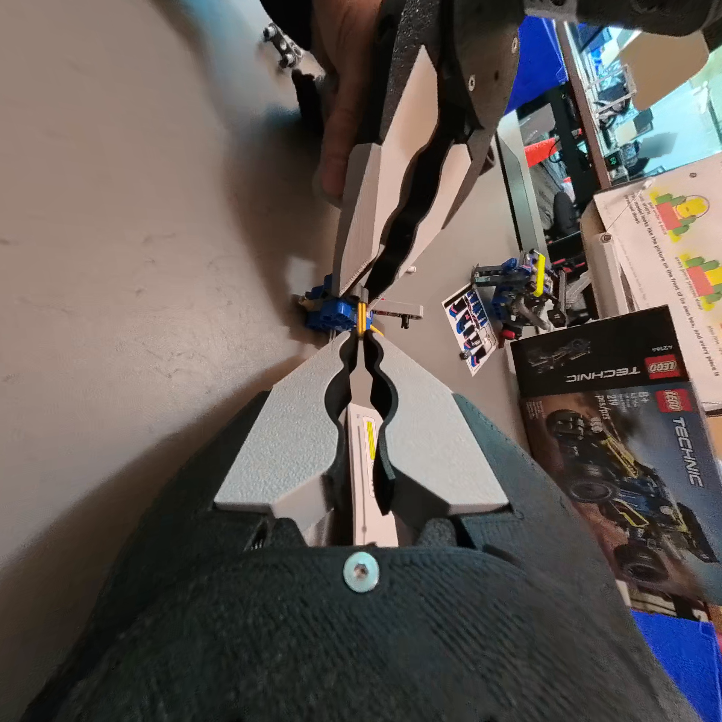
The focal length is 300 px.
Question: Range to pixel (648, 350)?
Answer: 28 centimetres.

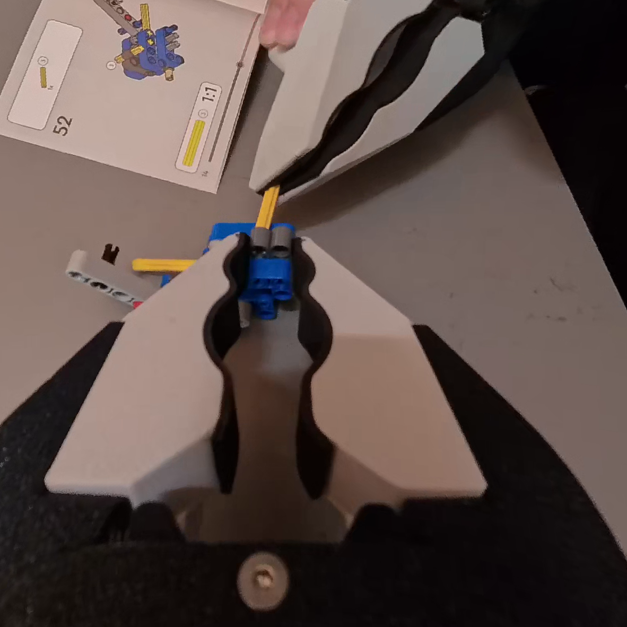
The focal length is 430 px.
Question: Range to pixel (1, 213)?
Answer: 16 centimetres.

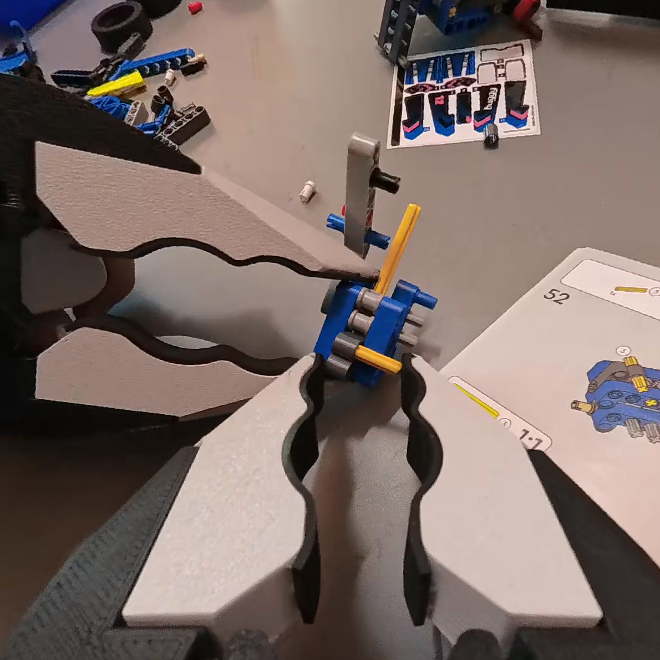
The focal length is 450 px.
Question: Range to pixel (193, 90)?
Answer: 34 centimetres.

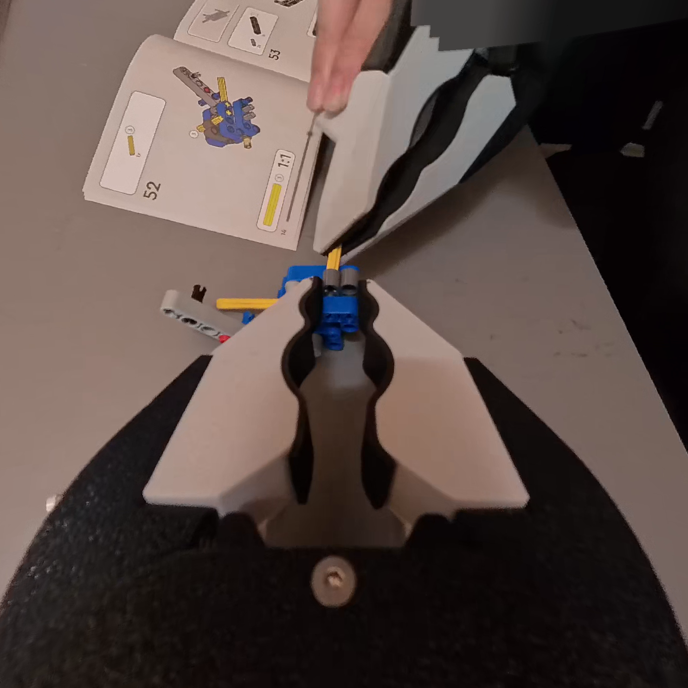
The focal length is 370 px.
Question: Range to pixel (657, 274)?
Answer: 21 centimetres.

